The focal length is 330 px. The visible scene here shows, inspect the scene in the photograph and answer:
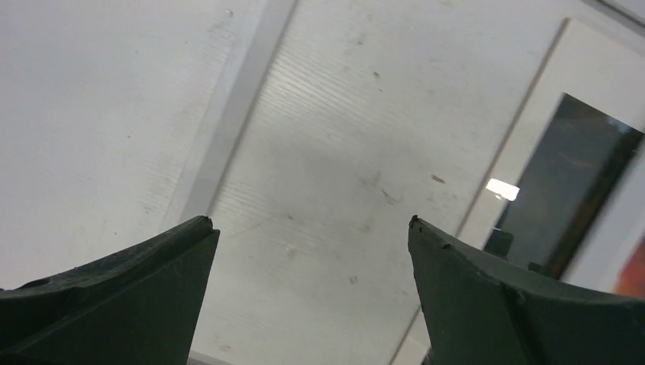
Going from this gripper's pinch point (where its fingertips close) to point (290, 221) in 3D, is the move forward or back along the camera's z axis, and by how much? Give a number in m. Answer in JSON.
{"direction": "forward", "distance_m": 0.119}

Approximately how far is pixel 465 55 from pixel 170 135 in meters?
0.235

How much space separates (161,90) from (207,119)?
0.127ft

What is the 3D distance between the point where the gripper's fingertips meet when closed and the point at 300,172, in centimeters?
11.6

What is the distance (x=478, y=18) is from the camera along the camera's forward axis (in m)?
0.248

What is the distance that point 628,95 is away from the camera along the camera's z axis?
266 millimetres

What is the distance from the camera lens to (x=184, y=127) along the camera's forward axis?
0.250 metres

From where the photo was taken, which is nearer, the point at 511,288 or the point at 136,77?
the point at 511,288

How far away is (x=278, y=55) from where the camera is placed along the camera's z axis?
244 mm

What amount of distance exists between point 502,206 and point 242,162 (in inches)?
8.61

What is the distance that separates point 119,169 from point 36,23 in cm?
11.3

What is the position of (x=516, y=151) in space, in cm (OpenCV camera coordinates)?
(16.1, -2.9, 26.9)

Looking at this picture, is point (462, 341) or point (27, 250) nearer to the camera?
point (462, 341)

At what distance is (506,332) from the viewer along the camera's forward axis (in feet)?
0.225

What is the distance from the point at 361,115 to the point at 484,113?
9.9cm

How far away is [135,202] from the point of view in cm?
25.8

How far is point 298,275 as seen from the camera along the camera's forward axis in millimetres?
278

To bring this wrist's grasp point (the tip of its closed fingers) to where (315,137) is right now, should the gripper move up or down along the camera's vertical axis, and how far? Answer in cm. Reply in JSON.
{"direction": "up", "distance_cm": 5.5}

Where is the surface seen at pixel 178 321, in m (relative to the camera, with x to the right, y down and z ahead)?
(-0.049, 0.046, 0.112)

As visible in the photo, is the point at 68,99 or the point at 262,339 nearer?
the point at 68,99

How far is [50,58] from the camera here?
23.5 cm

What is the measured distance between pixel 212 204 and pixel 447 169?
0.192 metres

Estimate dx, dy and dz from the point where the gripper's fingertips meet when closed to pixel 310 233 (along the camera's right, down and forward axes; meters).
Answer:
(-0.003, 0.021, 0.122)

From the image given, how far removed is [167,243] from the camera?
0.350 ft

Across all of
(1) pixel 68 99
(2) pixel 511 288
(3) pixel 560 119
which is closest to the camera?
(2) pixel 511 288

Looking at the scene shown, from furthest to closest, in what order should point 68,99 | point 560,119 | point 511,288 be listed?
point 560,119
point 68,99
point 511,288

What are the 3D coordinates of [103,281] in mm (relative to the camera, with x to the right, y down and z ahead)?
(-50, 22, 75)
